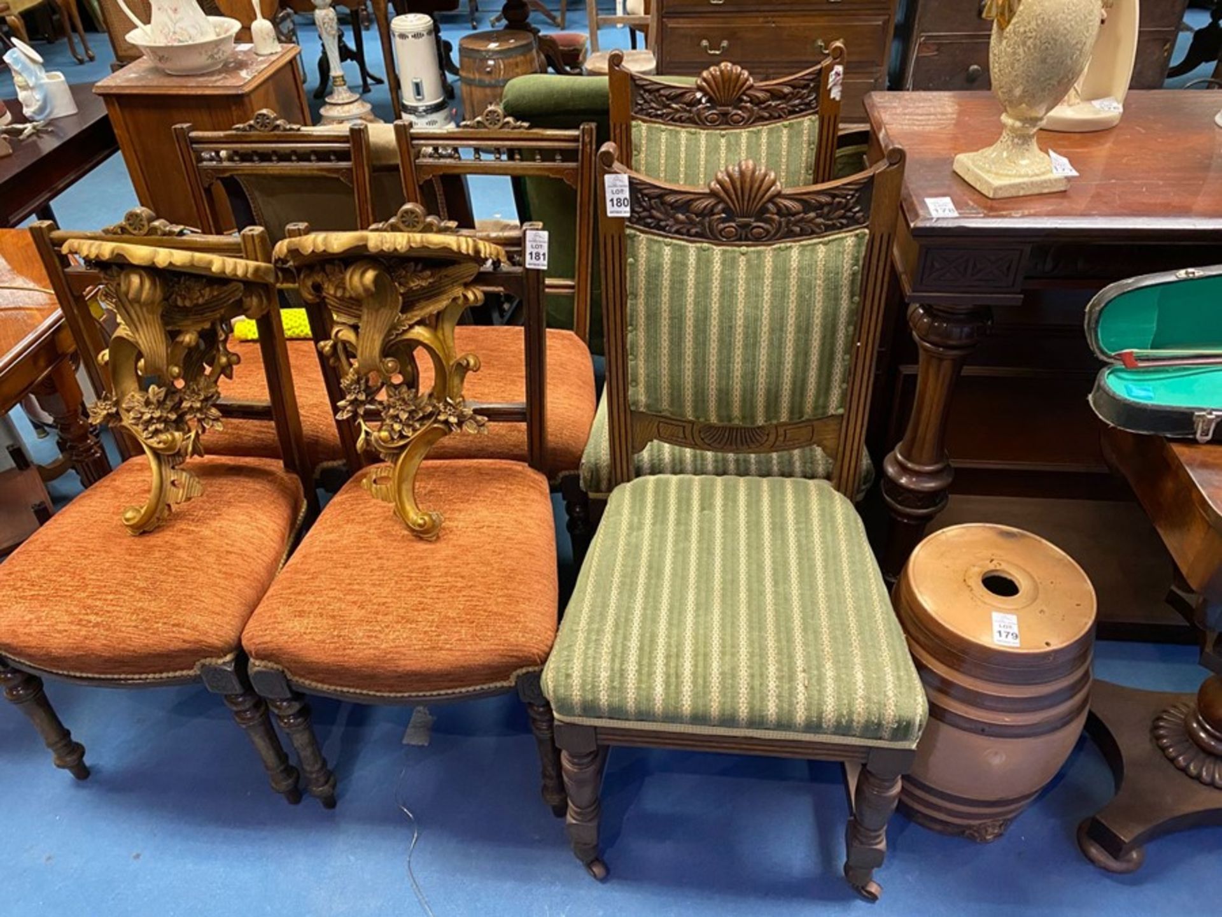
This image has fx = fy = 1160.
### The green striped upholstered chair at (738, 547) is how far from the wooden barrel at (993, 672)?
0.38 metres

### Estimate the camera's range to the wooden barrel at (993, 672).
About 1.54 metres from the camera.

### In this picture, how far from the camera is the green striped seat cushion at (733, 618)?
Maybe 1.54 metres.

